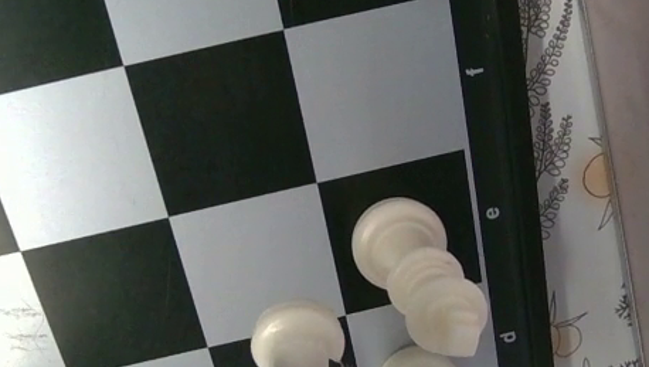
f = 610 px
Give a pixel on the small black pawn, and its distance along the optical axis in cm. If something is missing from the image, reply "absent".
absent
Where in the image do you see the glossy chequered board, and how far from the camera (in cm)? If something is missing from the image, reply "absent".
(57, 174), 12.1 centimetres
